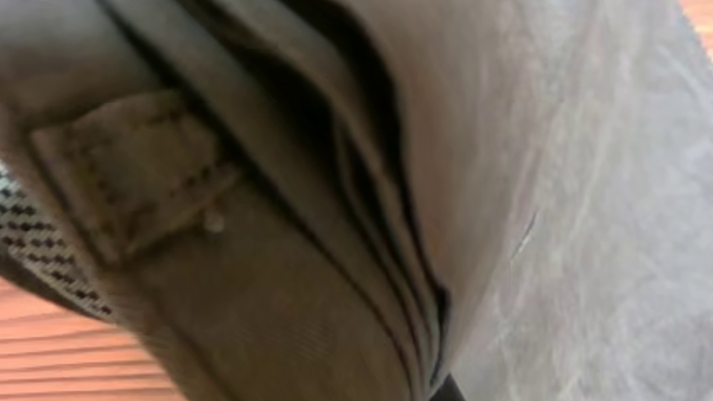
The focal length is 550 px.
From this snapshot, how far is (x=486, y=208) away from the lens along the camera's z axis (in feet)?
0.739

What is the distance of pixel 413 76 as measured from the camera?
0.734 feet

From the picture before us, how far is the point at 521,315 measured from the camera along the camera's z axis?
223 mm

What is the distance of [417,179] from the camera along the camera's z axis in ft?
0.727

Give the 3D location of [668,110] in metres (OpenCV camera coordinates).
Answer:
(0.133, -0.038, 0.224)

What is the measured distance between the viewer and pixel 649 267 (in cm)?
22.5

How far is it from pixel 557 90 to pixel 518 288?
0.276 feet

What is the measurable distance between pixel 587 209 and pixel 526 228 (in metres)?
0.027

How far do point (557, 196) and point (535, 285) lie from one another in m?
0.038

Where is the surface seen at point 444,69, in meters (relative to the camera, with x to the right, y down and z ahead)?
(0.036, -0.054, 0.224)

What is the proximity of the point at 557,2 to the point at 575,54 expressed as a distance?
2.3cm

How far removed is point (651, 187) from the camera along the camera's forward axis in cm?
22.4

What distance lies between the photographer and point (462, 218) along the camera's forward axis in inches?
8.86

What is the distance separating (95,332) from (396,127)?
0.161 meters

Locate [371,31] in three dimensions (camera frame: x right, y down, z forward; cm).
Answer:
(0.6, -6.9, 22.2)

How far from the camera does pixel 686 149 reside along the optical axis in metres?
0.225

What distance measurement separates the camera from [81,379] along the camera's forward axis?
0.249 metres

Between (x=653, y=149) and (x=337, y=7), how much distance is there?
0.145m
